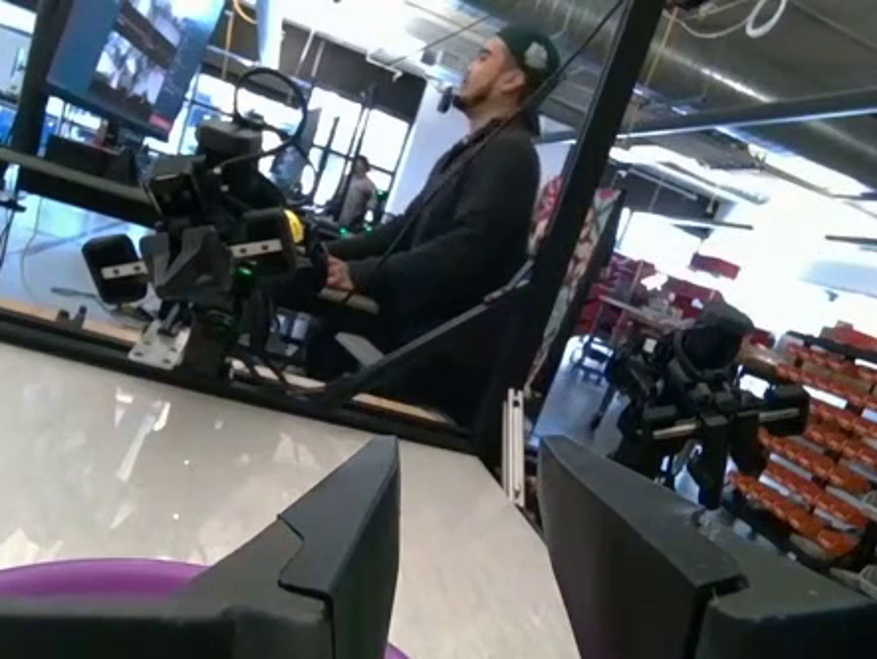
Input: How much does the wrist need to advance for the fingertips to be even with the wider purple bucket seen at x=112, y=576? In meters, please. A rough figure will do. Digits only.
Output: 0.03
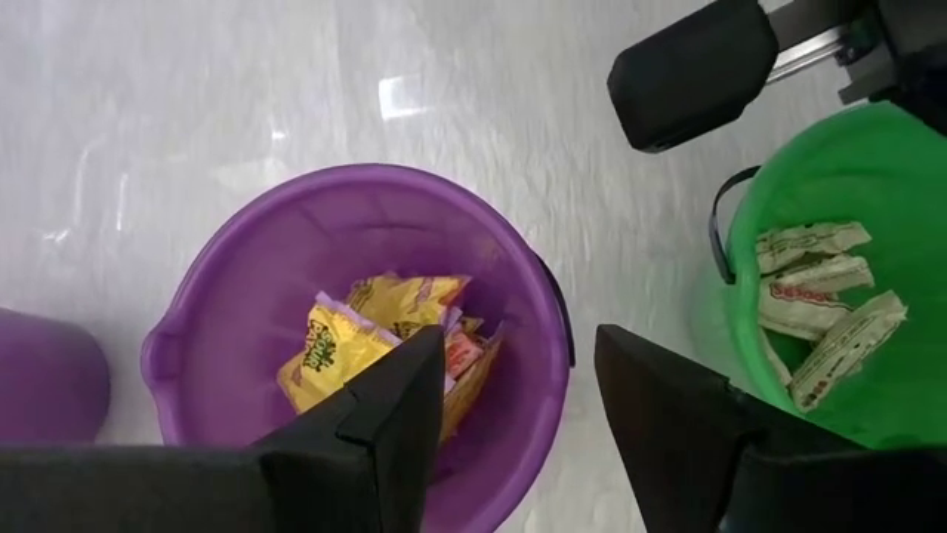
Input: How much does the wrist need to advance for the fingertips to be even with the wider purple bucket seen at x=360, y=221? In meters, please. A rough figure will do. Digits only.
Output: 0.13
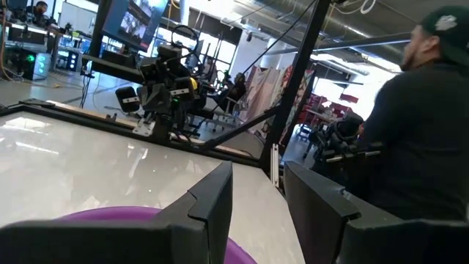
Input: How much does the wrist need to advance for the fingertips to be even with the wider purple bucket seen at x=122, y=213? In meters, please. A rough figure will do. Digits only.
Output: 0.03
